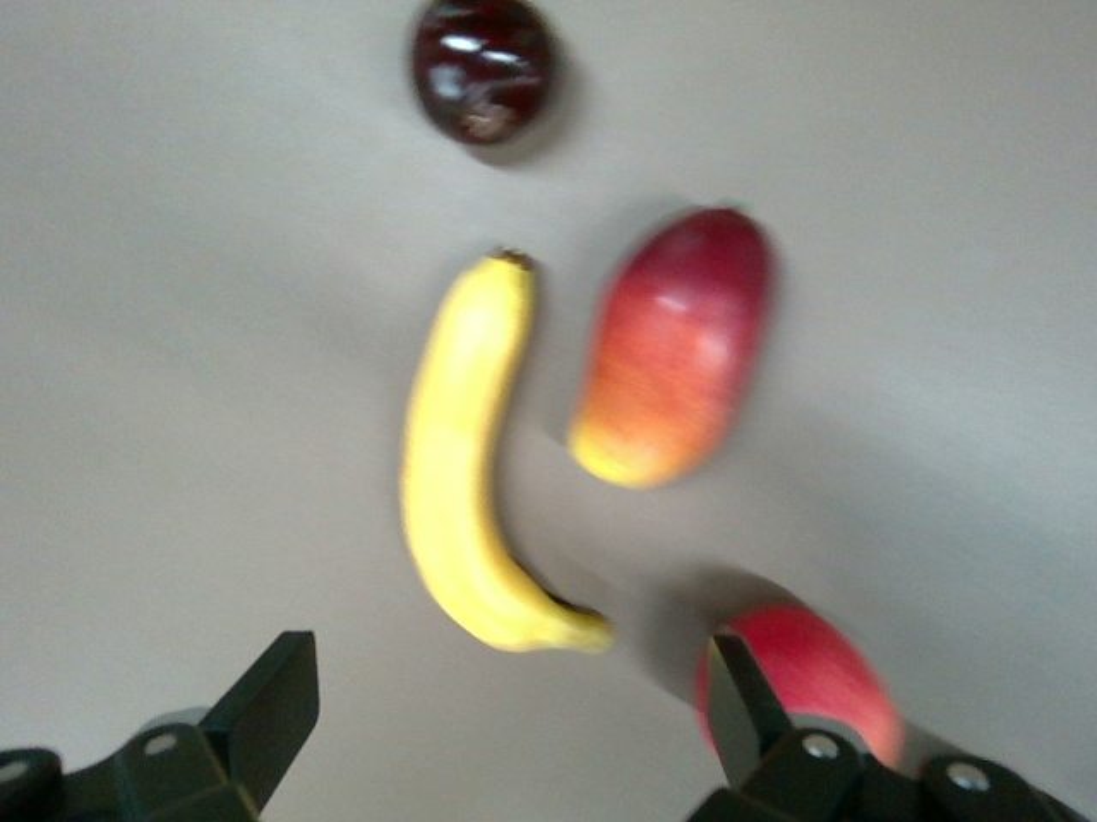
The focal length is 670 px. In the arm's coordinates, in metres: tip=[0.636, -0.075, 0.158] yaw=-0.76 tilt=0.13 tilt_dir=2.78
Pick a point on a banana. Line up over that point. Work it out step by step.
Banana: at (455, 461)
Spot straight below the gripper: (572, 499)
Gap right in the image ≈ -0.048 m
Gap up in the image ≈ 0.026 m
Image right, in the arm's axes = (cos(yaw), sin(yaw)) = (cos(-0.76), sin(-0.76)) = (0.725, -0.689)
Image up, in the arm's axes = (-sin(yaw), cos(yaw)) = (0.689, 0.725)
Move = gap right * image right + gap up * image up = -0.048 * (0.725, -0.689) + 0.026 * (0.689, 0.725) = (-0.017, 0.052) m
Target = tip + move = (0.636, -0.075) + (-0.017, 0.052) = (0.619, -0.023) m
Length of the move = sqrt((-0.017)^2 + 0.052^2) = 0.055 m
Already lined up (within 0.02 m)? 0.055 >= 0.02, so no
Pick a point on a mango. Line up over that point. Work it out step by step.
Mango: at (671, 351)
Spot straight below the gripper: (572, 499)
Gap right in the image ≈ 0.044 m
Gap up in the image ≈ 0.074 m
Image right, in the arm's axes = (cos(yaw), sin(yaw)) = (cos(-0.76), sin(-0.76)) = (0.725, -0.689)
Image up, in the arm's axes = (-sin(yaw), cos(yaw)) = (0.689, 0.725)
Move = gap right * image right + gap up * image up = 0.044 * (0.725, -0.689) + 0.074 * (0.689, 0.725) = (0.083, 0.023) m
Target = tip + move = (0.636, -0.075) + (0.083, 0.023) = (0.719, -0.052) m
Length of the move = sqrt(0.083^2 + 0.023^2) = 0.086 m
Already lined up (within 0.02 m)? 0.086 >= 0.02, so no
